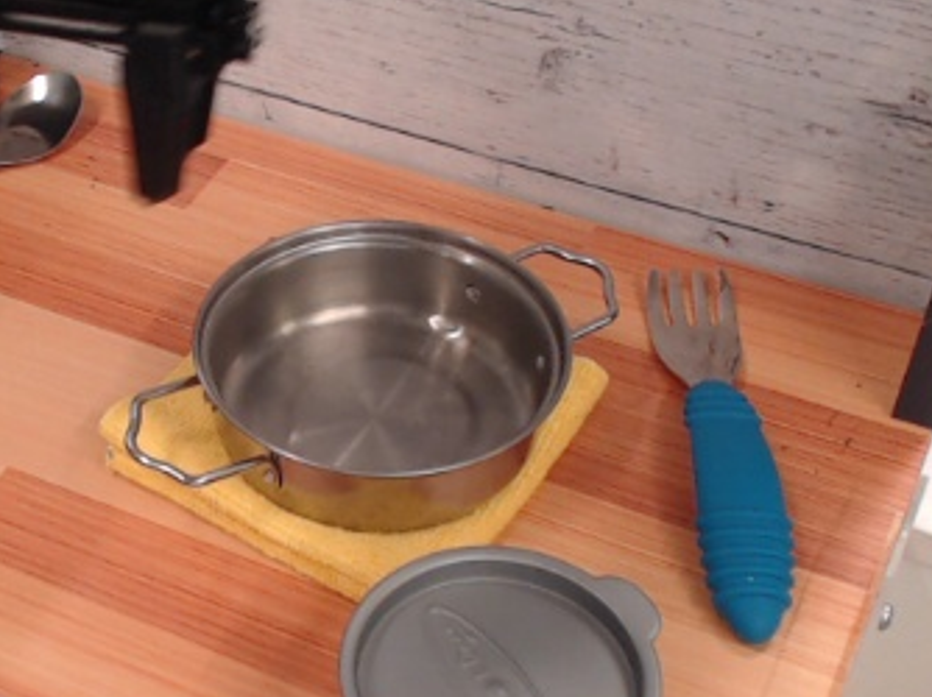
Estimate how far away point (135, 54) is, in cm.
36.1
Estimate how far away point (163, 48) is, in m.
0.358
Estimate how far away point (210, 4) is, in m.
0.364
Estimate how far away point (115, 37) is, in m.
0.372
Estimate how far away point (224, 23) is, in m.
0.360
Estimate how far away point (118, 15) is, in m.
0.367
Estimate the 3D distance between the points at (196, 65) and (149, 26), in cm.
1.5
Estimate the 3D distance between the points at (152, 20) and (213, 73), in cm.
3.6
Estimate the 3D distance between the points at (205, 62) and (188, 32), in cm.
1.5
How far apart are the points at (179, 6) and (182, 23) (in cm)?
0.5
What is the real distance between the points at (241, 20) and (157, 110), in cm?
2.7
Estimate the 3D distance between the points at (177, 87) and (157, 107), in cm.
0.8
